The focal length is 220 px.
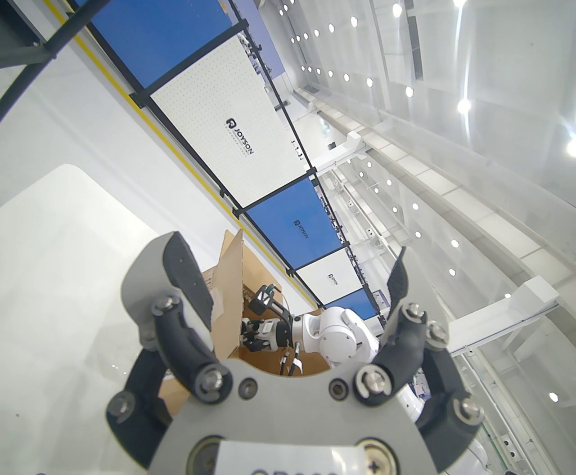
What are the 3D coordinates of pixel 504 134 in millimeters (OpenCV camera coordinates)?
(3871, -1883, 3591)

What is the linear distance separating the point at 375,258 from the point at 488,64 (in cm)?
527.1

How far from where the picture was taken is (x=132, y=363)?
1.217 ft

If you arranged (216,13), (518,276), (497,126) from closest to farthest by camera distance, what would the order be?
(216,13) → (497,126) → (518,276)

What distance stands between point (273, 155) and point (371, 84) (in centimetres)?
550.1

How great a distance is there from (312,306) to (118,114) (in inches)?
160.16

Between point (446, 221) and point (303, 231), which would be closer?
point (303, 231)

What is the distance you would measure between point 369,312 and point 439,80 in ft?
17.295

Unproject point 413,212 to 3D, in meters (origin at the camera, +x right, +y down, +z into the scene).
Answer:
(3.663, -0.750, 6.408)

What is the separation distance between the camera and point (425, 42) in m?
3.933

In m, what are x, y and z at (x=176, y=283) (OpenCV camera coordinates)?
(-0.045, 0.018, 0.083)

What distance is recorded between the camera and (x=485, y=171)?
432.7 centimetres

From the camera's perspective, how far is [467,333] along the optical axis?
169.01 inches

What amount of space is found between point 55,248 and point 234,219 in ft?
8.273

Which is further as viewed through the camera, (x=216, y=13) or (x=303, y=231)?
(x=303, y=231)

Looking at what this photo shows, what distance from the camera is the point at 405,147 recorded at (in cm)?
614.7

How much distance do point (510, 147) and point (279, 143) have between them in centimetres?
436.4

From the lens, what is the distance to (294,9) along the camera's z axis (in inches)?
261.02

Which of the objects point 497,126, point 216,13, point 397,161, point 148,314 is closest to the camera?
point 148,314

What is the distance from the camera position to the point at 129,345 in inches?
15.00

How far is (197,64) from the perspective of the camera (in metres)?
1.833

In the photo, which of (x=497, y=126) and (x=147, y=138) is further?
(x=497, y=126)

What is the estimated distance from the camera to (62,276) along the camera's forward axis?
33.1 cm
